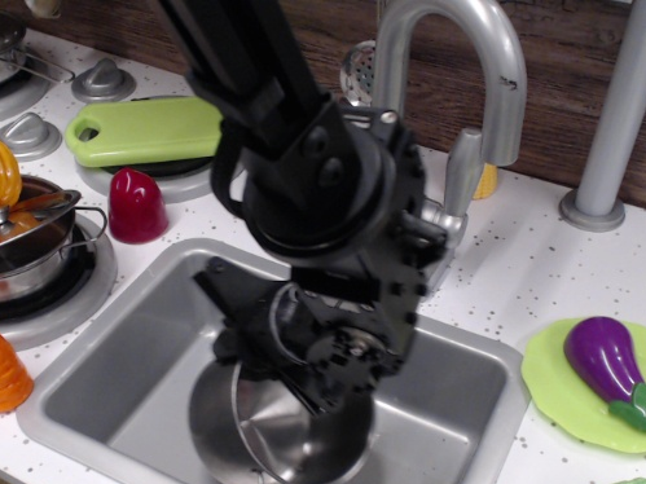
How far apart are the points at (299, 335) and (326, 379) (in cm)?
7.7
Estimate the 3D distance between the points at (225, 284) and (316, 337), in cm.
8.5
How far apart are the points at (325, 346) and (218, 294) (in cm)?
12.1
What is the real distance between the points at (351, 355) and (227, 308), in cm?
12.5
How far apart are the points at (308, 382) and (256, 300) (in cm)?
5.0
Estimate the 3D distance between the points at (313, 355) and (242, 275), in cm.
9.1
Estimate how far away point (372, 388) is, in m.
0.348
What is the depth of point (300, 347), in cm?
35.8
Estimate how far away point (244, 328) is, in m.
0.403
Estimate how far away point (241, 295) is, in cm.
40.4
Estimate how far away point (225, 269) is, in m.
0.403
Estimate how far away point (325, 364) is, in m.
0.338
